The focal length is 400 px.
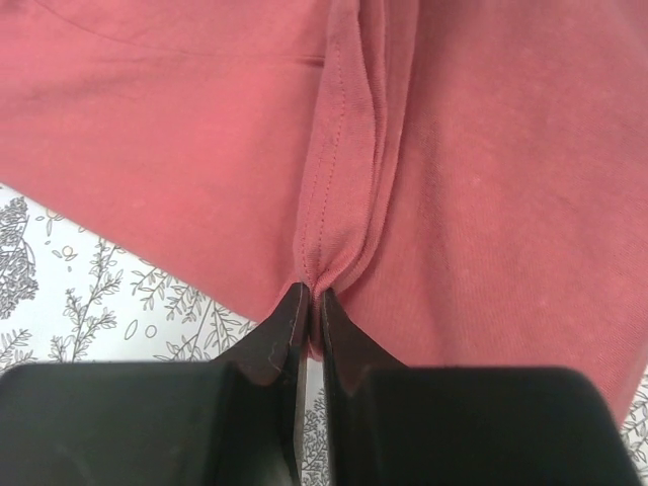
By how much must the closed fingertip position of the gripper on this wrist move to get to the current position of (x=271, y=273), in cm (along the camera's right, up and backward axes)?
(-1.9, 0.6, -3.1)

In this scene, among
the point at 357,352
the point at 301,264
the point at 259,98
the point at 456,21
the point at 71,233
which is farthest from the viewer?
the point at 71,233

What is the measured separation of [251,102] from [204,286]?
0.09m

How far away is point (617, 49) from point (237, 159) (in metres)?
0.16

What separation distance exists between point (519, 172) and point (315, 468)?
6.08 inches

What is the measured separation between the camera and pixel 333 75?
14.1 centimetres

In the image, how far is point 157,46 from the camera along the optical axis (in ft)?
0.67

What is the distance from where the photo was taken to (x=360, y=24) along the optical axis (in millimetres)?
138

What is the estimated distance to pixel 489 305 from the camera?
0.16 meters

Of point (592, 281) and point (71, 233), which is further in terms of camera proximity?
point (71, 233)

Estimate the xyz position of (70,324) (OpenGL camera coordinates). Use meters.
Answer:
(-0.130, -0.041, -0.208)

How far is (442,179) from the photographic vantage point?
161 mm

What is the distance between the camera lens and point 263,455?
2.37 inches

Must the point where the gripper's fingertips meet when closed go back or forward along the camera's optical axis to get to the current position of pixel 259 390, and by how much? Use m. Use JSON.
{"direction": "back", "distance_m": 0.102}

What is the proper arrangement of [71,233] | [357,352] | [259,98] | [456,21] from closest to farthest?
[357,352] → [456,21] → [259,98] → [71,233]

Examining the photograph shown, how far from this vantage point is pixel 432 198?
16.2 cm

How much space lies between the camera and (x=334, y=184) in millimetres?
140

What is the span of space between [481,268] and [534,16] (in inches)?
4.04

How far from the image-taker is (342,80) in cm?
14.0

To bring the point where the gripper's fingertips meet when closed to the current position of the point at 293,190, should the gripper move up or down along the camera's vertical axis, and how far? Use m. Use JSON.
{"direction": "up", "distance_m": 0.043}

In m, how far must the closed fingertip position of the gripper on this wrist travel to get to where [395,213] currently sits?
0.05

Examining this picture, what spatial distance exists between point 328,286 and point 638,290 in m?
0.12

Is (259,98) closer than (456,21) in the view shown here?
No

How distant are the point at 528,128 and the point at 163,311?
18.5 centimetres

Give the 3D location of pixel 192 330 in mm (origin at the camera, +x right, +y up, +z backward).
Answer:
(-61, -41, -195)

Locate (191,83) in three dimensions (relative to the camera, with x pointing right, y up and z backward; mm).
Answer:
(-63, 83, -200)

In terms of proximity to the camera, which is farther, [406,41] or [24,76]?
[24,76]
